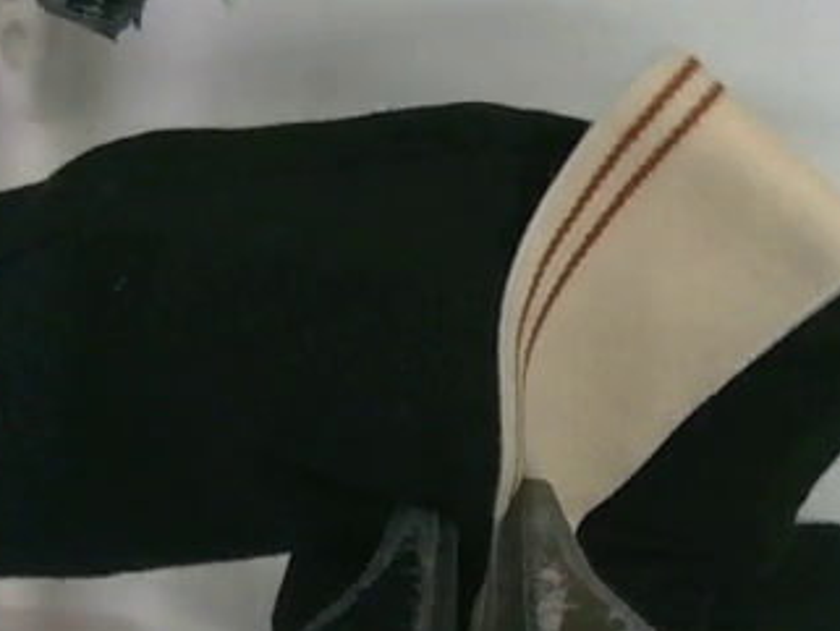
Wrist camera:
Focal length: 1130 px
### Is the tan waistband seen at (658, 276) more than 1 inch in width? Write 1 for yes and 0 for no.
1

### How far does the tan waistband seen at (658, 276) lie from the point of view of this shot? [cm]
14.6 centimetres

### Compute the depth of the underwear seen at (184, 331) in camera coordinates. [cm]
13.9 centimetres

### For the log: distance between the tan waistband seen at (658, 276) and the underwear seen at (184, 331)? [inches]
2.4 inches

